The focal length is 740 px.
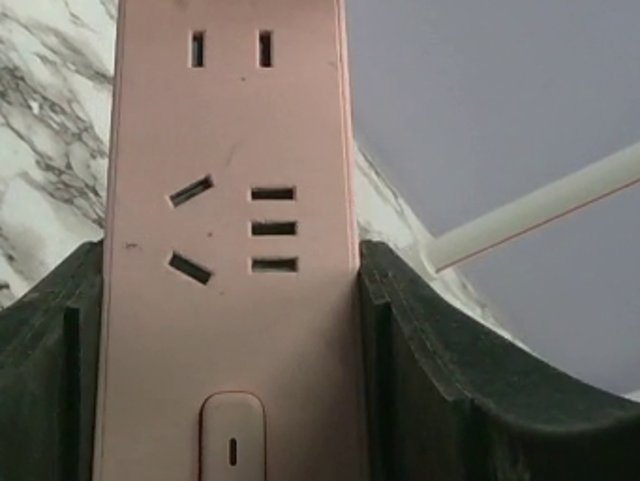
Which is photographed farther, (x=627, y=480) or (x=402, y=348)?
(x=402, y=348)

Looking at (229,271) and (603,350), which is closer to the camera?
(229,271)

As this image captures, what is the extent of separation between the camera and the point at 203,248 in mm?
125

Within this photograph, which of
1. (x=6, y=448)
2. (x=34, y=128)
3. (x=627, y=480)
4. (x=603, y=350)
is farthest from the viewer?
(x=603, y=350)

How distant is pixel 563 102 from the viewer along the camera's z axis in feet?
2.173

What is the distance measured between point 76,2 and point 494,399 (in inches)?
16.52

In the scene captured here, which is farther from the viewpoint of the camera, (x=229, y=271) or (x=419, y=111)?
(x=419, y=111)

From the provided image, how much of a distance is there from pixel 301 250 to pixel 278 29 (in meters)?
0.043

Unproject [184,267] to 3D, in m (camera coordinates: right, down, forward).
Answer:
(-0.023, 0.004, 0.124)

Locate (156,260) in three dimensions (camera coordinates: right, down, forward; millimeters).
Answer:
(-28, 3, 124)

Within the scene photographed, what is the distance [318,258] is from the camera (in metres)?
0.127

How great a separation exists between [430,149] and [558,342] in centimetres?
27.8

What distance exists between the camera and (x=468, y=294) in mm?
764

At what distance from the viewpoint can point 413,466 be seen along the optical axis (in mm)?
86

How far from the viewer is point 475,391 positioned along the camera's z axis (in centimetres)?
7.7

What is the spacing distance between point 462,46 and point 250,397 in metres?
0.577

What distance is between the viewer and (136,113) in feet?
0.428

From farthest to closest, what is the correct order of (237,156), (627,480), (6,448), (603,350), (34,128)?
(603,350)
(34,128)
(237,156)
(6,448)
(627,480)

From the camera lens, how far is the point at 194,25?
0.136 meters

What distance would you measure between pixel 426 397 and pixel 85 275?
6.5 centimetres

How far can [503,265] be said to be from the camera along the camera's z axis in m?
0.781

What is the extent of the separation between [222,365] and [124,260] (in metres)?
0.024

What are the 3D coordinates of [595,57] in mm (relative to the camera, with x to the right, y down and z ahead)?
(236, -158, 634)
